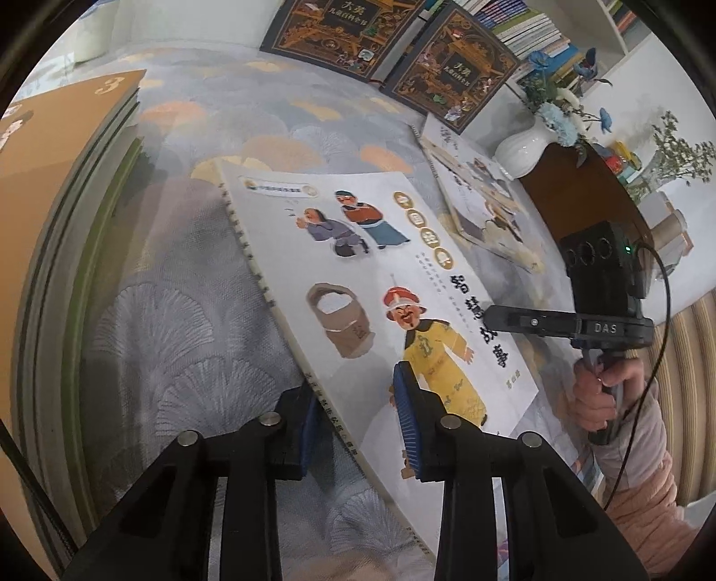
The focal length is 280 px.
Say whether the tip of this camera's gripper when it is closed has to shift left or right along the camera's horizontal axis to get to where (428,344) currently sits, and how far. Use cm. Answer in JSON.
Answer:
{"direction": "right", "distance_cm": 4.3}

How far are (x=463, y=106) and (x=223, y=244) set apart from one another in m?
0.53

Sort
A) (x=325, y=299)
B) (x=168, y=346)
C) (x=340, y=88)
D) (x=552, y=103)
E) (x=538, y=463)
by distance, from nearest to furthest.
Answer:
(x=538, y=463) → (x=168, y=346) → (x=325, y=299) → (x=340, y=88) → (x=552, y=103)

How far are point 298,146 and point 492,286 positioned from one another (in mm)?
201

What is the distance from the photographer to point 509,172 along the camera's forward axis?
0.50 metres

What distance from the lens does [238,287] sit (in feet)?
0.38

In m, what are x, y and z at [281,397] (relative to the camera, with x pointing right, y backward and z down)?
(-0.027, -0.092, 0.036)

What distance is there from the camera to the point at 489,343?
7.21 inches

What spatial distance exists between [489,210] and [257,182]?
0.938ft

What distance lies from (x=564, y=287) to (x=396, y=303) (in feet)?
1.32

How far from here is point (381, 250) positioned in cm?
17.1

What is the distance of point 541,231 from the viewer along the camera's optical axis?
45.2 centimetres

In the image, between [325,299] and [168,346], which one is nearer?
[168,346]

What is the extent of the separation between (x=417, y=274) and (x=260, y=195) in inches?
4.36

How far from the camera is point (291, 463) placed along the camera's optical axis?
0.06 metres

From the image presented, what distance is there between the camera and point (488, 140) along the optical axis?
1.759 ft

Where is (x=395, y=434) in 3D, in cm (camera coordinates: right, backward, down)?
(1.9, -12.0, 6.5)

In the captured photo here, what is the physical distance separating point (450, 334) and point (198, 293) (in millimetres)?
146

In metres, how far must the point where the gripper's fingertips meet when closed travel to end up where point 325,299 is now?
0.04

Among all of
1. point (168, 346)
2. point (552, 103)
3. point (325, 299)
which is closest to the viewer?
point (168, 346)

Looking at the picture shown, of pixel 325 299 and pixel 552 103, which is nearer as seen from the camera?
pixel 325 299

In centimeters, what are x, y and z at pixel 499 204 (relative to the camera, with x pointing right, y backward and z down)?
(21.1, -34.7, -13.7)

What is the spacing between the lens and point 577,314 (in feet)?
0.48

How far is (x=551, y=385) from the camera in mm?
216

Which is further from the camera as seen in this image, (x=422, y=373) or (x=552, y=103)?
(x=552, y=103)

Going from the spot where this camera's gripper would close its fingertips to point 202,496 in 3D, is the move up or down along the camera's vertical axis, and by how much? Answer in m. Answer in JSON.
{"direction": "down", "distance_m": 0.019}

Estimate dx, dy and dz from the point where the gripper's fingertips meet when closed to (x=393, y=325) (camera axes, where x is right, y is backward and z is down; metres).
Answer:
(0.021, -0.019, -0.020)
